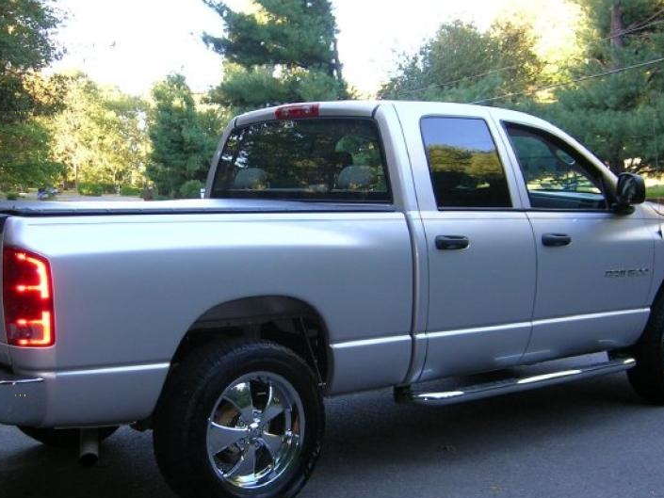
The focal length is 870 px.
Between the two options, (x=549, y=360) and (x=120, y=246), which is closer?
(x=120, y=246)

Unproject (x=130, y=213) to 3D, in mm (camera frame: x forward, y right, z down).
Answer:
(3757, -872, -155)

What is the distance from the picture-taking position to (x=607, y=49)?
23345 mm

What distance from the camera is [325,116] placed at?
5.28 m

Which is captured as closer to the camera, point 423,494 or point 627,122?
point 423,494

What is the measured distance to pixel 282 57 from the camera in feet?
102

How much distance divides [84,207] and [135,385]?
829 mm

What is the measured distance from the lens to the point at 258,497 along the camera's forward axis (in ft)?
13.4

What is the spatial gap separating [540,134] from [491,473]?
2.21 meters

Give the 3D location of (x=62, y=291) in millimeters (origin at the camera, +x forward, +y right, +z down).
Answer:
(3465, -1081, 170)

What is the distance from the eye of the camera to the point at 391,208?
15.7 feet

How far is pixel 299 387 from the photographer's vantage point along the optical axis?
4.21 metres

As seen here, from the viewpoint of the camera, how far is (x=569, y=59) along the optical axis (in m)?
28.2

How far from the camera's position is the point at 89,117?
59228 mm

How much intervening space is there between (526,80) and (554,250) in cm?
3833

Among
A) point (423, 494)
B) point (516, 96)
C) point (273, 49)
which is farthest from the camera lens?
point (273, 49)

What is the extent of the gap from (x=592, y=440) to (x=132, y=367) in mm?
3120

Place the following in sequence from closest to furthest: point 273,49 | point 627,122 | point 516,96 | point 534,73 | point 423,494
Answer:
1. point 423,494
2. point 627,122
3. point 516,96
4. point 273,49
5. point 534,73

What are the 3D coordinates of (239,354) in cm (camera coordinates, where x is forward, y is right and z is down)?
(399, -42, 49)

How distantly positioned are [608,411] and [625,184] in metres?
1.61

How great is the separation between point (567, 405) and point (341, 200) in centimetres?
253

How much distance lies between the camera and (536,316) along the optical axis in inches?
208

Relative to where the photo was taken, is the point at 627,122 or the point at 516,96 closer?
the point at 627,122
